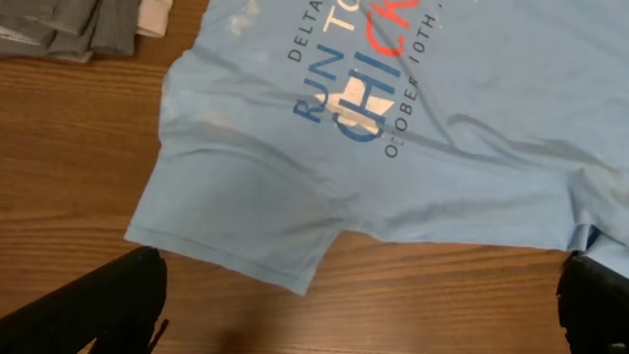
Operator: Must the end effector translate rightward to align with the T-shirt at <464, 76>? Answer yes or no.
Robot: Yes
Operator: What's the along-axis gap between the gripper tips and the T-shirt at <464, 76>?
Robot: Approximately 15.2 inches.
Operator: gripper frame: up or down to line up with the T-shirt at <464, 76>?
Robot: Down.
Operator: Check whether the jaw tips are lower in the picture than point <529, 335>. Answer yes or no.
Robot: No.
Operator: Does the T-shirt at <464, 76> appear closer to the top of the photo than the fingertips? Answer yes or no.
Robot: Yes.
